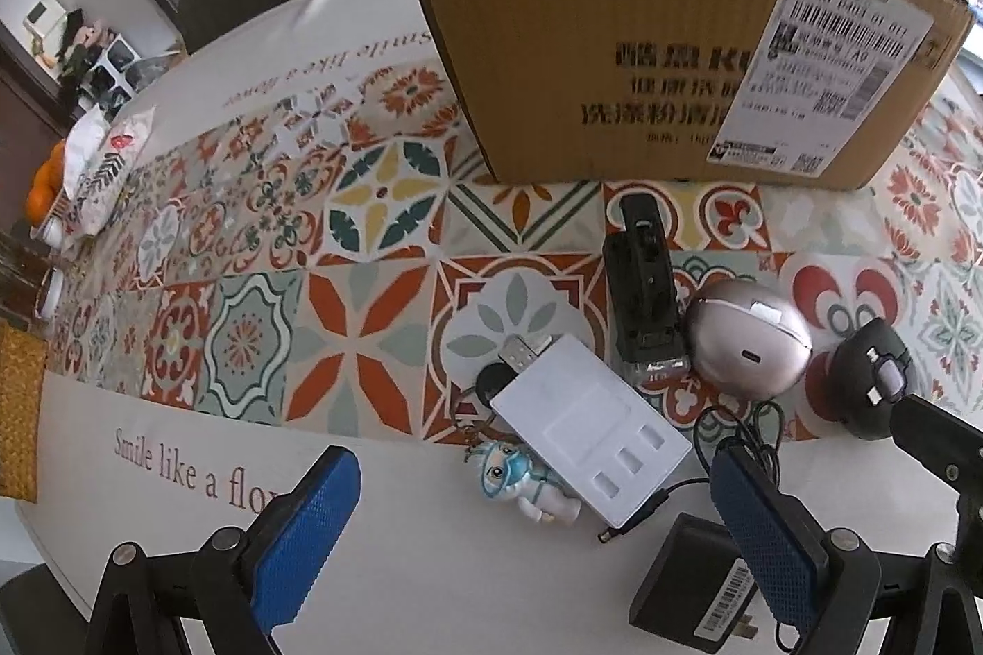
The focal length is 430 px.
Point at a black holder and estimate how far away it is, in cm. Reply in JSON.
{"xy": [641, 288], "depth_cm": 17.5}
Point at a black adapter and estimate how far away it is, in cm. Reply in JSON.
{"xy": [693, 593], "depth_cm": 13.3}
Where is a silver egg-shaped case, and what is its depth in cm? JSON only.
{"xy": [748, 340], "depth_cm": 16.0}
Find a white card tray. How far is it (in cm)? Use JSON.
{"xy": [590, 435], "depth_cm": 16.7}
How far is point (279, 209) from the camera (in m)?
0.259
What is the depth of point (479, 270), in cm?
22.0
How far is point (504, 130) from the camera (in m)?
0.185
